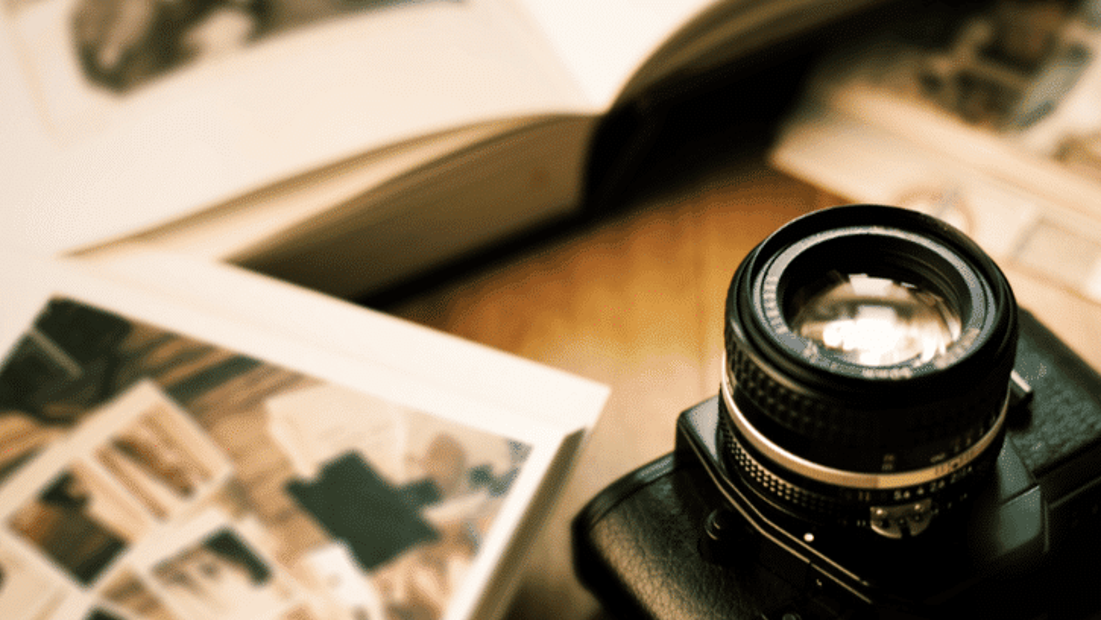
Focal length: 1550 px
Estimate the actual length of the aperture ring seen at [855, 477]. (in inches) A rough figure will do. Spell it out. Two inches.
Verify: width of the camera lens seen at [866, 368] > 2 inches? Yes.
